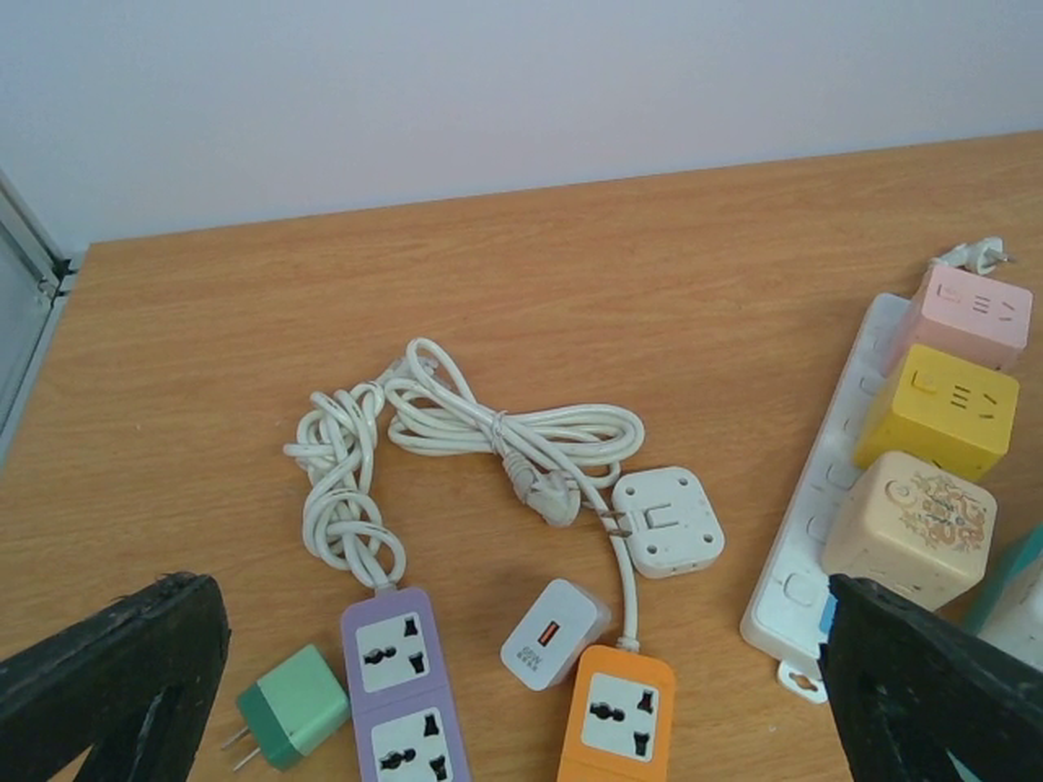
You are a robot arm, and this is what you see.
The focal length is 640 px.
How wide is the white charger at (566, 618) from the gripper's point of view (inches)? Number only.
1.2
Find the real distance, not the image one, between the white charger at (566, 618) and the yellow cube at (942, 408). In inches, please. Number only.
9.3
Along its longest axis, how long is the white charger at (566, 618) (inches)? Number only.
2.1
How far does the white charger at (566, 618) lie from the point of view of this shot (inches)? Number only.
12.2
